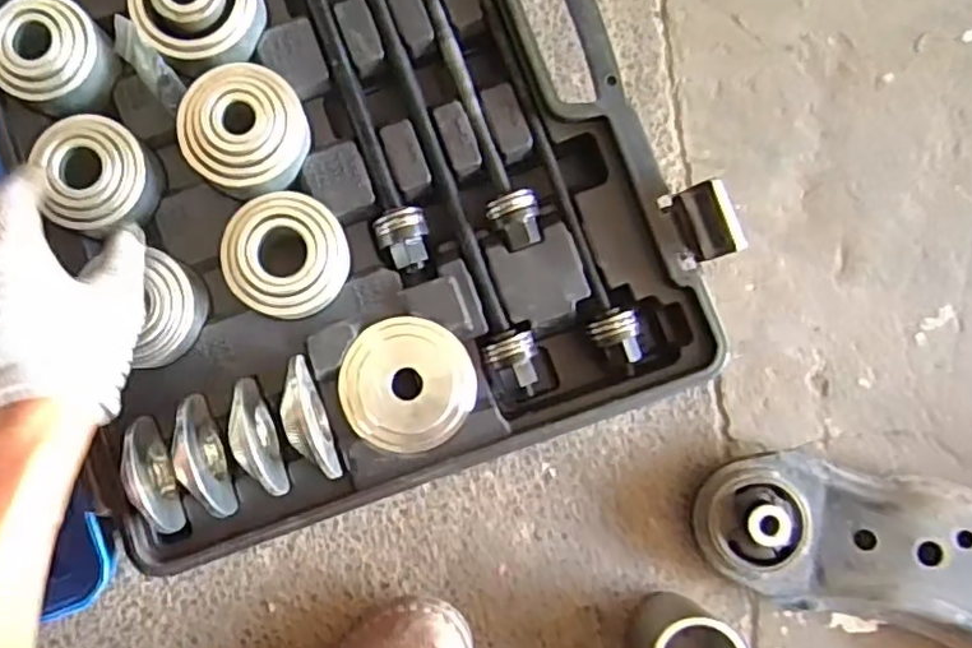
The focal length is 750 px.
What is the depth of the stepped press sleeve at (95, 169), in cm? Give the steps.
Edges: (28, 160), (157, 160)
Actual size ≈ 8.3 cm
Size in the image = 157 − 28 = 129 px
Distance from the camera = focal length × actual size / size in the image = 750 × 8.3 / 129 = 48.3 cm
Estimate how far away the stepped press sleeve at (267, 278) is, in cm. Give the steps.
Edges: (219, 255), (350, 255)
Actual size ≈ 8.3 cm
Size in the image = 350 − 219 = 131 px
Distance from the camera = focal length × actual size / size in the image = 750 × 8.3 / 131 = 47.5 cm
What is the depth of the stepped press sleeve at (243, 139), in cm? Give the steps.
Edges: (176, 131), (311, 131)
Actual size ≈ 8.7 cm
Size in the image = 311 − 176 = 135 px
Distance from the camera = focal length × actual size / size in the image = 750 × 8.7 / 135 = 48.3 cm
